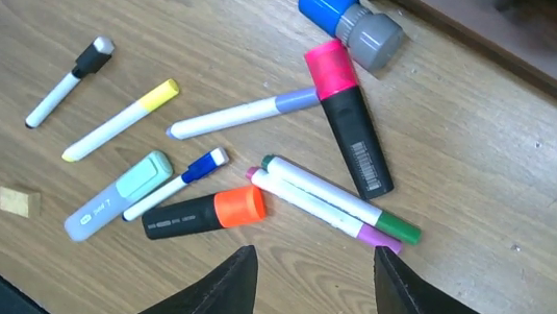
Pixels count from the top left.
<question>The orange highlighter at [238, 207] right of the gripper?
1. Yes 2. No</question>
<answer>2. No</answer>
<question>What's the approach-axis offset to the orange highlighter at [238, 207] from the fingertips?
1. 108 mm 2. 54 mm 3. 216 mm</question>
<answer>1. 108 mm</answer>
